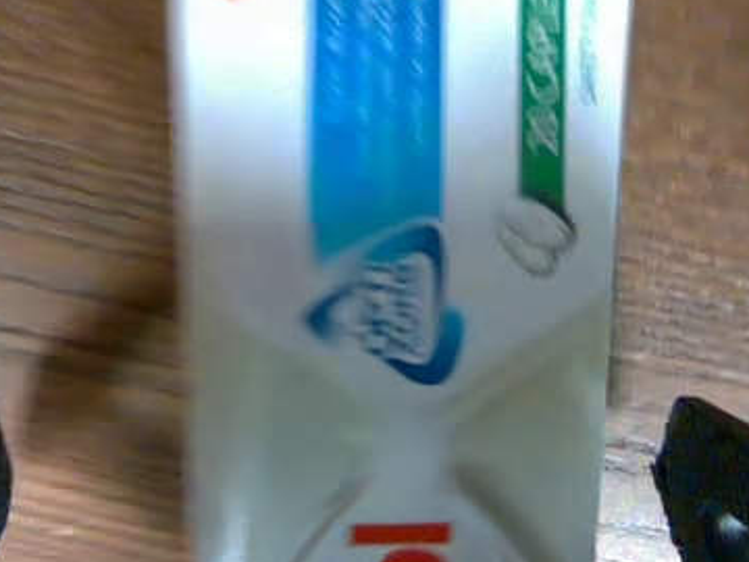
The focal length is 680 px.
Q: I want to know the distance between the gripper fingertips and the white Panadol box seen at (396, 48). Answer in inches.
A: 2.2 inches
